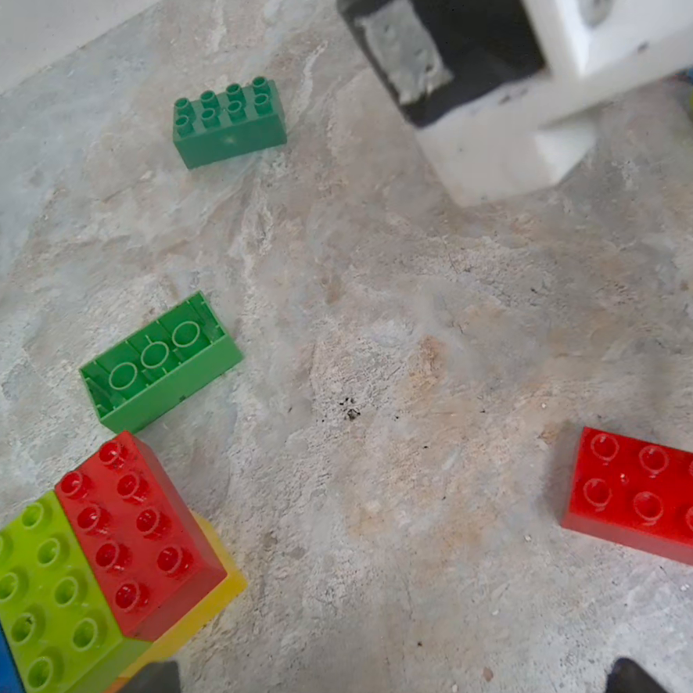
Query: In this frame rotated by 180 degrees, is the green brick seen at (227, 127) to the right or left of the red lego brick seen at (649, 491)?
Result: Right
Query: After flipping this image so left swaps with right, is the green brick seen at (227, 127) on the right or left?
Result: Right
